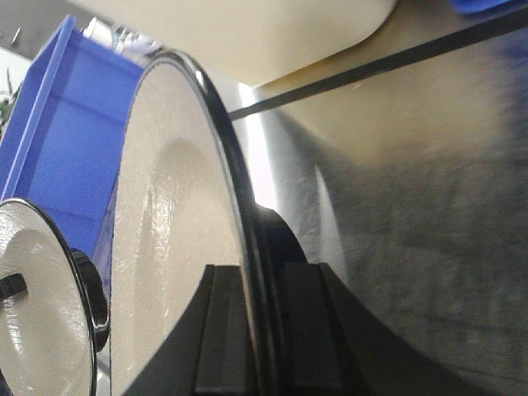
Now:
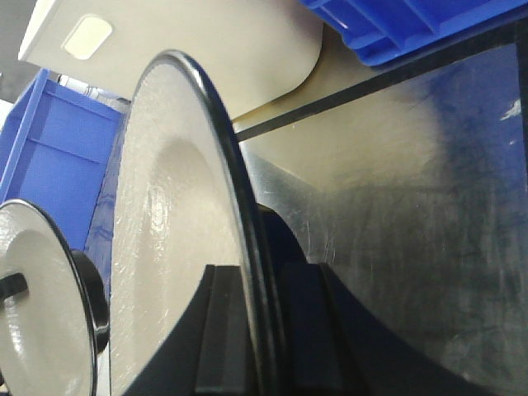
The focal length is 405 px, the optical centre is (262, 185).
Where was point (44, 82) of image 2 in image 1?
[70, 33]
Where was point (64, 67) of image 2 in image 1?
[97, 4]
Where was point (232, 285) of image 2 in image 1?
on the gripper
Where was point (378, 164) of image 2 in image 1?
[476, 133]
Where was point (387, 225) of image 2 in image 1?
[489, 208]
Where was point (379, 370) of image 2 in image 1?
on the gripper
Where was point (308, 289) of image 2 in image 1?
on the gripper
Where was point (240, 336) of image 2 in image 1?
on the gripper
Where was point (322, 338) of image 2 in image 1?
on the gripper
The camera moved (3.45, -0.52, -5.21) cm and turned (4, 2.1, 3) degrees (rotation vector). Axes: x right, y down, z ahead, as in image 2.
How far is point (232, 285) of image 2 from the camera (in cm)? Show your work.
Same point in image 1: it moves with the camera, so can't triangulate
Depth by eye ≈ 10.0 cm
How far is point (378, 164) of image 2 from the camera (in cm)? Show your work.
Same point in image 1: (476, 133)
Lens distortion: small
Without the rotation = (476, 133) rotated by (-4, -2.1, -3) degrees = (454, 152)
Parallax in x = 454 − 378 = 76 px
Pixels from centre = 454 − 262 = 192 px
Depth = (focal length × move right − pixels from centre × move ahead) / parallax = (405 × 3.45 − 192 × (-5.21)) / 76 = (1397.25 − (-1000.32)) / 76 = 2397.57 / 76 = 31.5 cm
